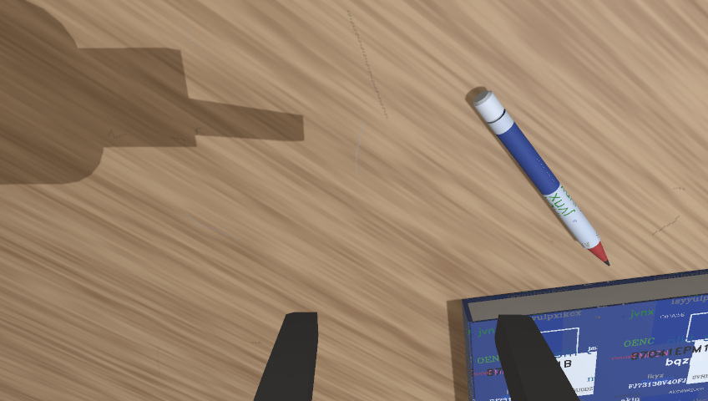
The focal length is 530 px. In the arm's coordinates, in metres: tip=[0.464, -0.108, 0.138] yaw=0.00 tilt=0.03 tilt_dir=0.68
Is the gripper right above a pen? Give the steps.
Pen: pixel (538, 172)
Where the gripper would land: (383, 147)
Gap right in the picture ≈ 0.059 m
Gap up in the picture ≈ -0.007 m
Picture right, in the arm's axes = (cos(yaw), sin(yaw)) = (cos(0.00), sin(0.00)) = (1.000, 0.000)
Picture up, in the arm's axes = (-sin(yaw), cos(yaw)) = (0.000, 1.000)
Move = gap right × picture right + gap up × picture up = 0.059 × (1.000, 0.000) + (-0.007) × (0.000, 1.000) = (0.059, -0.007) m
Target = tip + move = (0.464, -0.108) + (0.059, -0.007) = (0.523, -0.115) m
Distance to move = √(0.059² + (-0.007)²) = 0.059 m
Lined up (within 0.02 m)? 0.059 ≥ 0.02, so no
